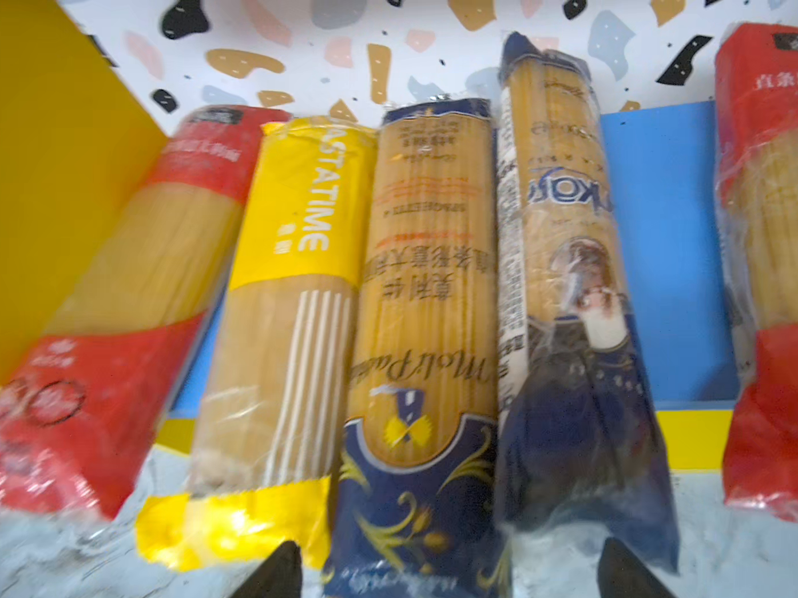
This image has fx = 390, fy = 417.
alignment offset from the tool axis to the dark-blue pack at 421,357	Left: 1.1 centimeters, then up: 0.7 centimeters
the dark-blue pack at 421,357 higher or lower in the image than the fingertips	Higher
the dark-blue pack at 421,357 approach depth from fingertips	8.4 centimeters
